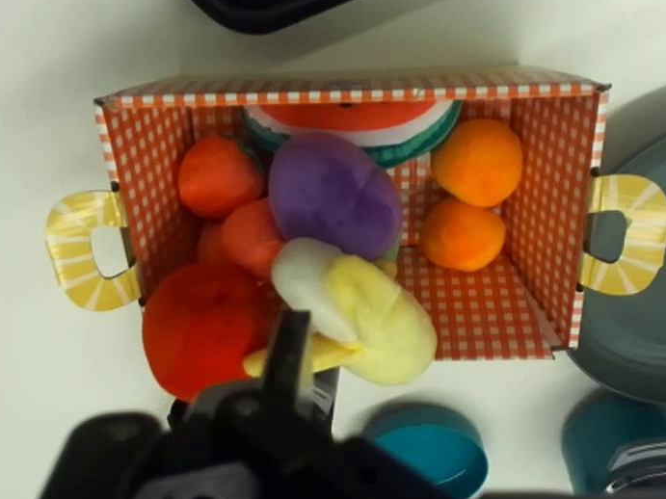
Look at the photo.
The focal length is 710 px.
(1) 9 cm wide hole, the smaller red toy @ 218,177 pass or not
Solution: yes
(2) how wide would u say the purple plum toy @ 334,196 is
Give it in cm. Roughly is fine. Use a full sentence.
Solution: The real-world width of the purple plum toy @ 334,196 is close to 8 cm.
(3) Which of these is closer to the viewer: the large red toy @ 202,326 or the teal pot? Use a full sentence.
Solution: The large red toy @ 202,326 and the teal pot differ in depth, and the closer of them is the large red toy.
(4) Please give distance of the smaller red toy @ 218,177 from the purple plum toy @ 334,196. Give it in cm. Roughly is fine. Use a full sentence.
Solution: Taking depth into account, the smaller red toy @ 218,177 and the purple plum toy @ 334,196 are 9 cm apart.
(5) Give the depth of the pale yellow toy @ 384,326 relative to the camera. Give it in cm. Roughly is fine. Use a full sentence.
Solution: Measured from the camera, the pale yellow toy @ 384,326 is 37 cm away.
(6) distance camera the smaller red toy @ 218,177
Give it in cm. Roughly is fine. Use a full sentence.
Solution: Relative to the camera, the smaller red toy @ 218,177 sits at a depth of 42 cm.
